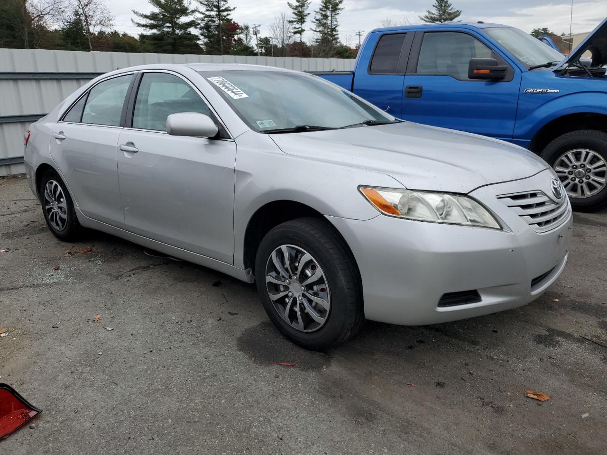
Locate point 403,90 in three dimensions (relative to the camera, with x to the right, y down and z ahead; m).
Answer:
(1.21, -1.67, 6.32)

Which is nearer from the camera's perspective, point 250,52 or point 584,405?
point 584,405

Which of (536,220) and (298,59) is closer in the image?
(536,220)

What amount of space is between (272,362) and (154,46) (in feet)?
189

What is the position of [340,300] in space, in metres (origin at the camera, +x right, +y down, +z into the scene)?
(0.19, 0.38, 2.69)

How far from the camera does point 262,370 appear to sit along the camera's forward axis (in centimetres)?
281

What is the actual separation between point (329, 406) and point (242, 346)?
0.77m

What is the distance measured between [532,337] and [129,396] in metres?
2.32

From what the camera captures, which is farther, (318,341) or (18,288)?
(18,288)

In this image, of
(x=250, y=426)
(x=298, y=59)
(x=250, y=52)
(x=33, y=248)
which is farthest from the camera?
(x=250, y=52)

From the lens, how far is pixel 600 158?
5359mm

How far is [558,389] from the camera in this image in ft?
8.55

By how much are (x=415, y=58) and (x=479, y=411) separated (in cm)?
489

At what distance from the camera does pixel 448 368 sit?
2.82 m

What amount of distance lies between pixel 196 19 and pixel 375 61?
188 ft

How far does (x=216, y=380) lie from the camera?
8.96 ft

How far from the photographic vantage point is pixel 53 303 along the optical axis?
372 cm

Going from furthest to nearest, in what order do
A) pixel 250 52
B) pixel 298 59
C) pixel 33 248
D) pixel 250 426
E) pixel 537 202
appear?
pixel 250 52 > pixel 298 59 > pixel 33 248 > pixel 537 202 > pixel 250 426

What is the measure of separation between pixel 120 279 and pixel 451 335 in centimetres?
256

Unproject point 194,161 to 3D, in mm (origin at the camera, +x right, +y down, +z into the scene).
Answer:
(-713, -428, 3391)

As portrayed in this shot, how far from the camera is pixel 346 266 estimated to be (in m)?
2.67

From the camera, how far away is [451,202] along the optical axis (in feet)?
8.33

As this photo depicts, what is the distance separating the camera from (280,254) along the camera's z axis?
2967 millimetres
